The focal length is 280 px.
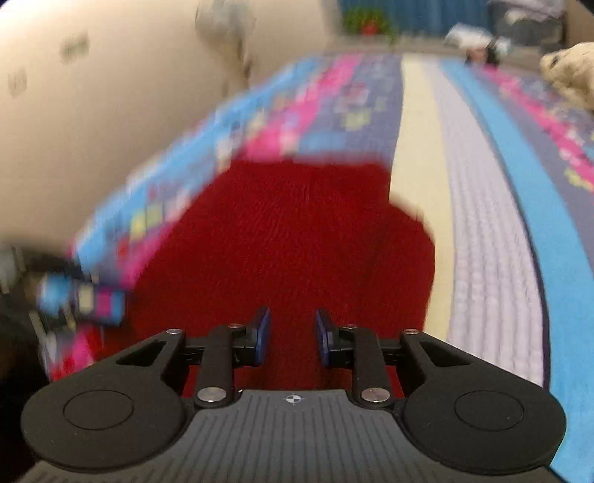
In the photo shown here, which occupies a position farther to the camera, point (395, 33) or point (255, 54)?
point (255, 54)

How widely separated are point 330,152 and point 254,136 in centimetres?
22.2

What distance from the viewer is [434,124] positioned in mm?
501

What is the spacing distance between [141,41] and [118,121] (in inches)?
21.62

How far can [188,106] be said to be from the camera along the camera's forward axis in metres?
1.626

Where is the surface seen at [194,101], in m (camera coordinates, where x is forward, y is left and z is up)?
(1.671, 0.711, 1.032)

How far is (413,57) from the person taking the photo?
1.075m

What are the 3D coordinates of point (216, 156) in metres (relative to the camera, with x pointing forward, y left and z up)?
(0.558, 0.169, 0.197)

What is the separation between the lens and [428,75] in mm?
808

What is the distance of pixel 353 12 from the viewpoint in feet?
4.893

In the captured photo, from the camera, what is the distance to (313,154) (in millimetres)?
478

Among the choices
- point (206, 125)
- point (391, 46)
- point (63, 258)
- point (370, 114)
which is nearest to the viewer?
point (63, 258)

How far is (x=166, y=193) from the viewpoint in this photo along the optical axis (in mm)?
490

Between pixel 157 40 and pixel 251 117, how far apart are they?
1.306 meters

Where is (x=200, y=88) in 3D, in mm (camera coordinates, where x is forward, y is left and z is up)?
(1685, 682, 1147)

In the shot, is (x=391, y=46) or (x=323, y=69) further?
(x=391, y=46)

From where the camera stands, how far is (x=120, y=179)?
1.291 m

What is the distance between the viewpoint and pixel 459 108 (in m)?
0.559

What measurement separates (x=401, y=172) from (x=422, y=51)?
1.769 m

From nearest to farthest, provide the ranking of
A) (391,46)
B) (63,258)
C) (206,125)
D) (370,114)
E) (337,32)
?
(63,258)
(370,114)
(206,125)
(391,46)
(337,32)

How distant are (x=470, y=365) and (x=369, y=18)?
2.325 meters

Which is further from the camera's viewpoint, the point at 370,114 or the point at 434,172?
the point at 370,114

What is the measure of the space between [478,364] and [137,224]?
500 millimetres
